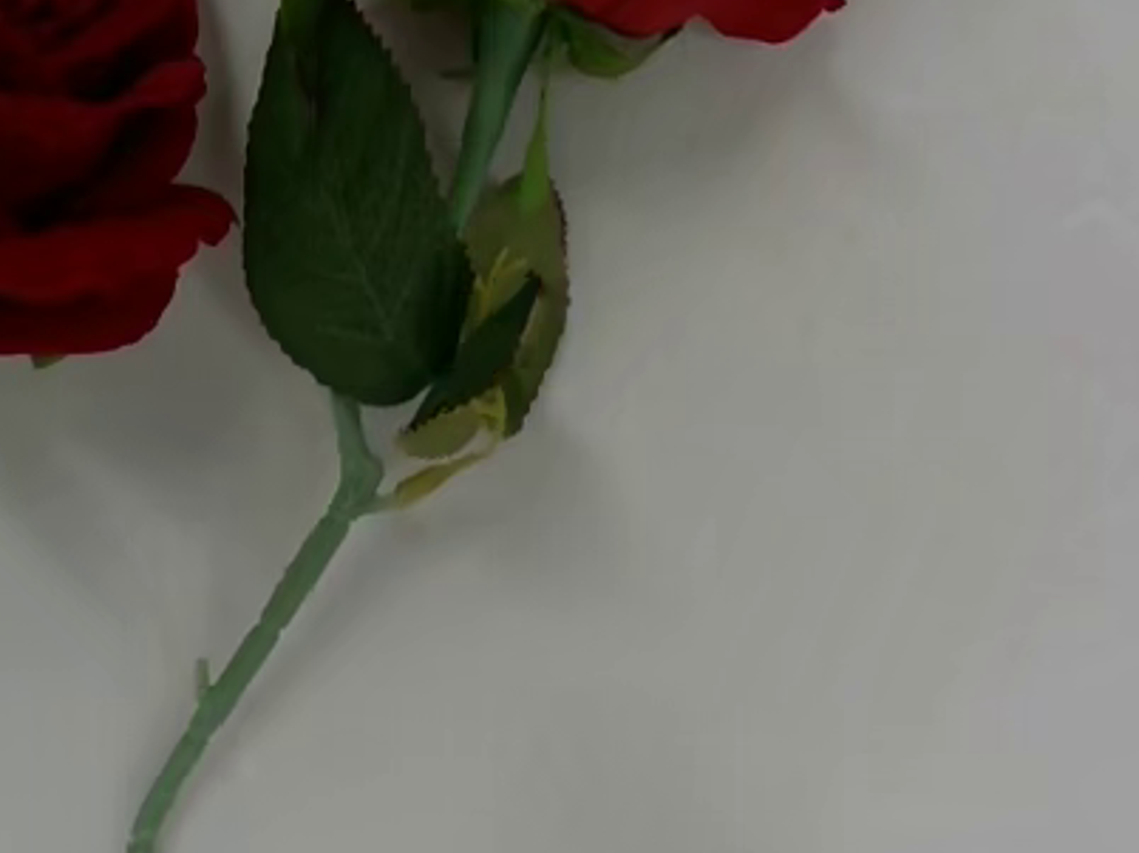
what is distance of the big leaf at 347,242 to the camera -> The big leaf at 347,242 sits 16.8 cm from the camera.
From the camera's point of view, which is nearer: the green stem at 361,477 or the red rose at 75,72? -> For the green stem at 361,477 versus the red rose at 75,72, closer to the camera is the red rose.
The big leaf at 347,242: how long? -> End to end, the big leaf at 347,242 spans about 5.9 cm.
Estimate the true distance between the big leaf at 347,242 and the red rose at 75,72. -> The actual distance between the big leaf at 347,242 and the red rose at 75,72 is close to 4.5 cm.
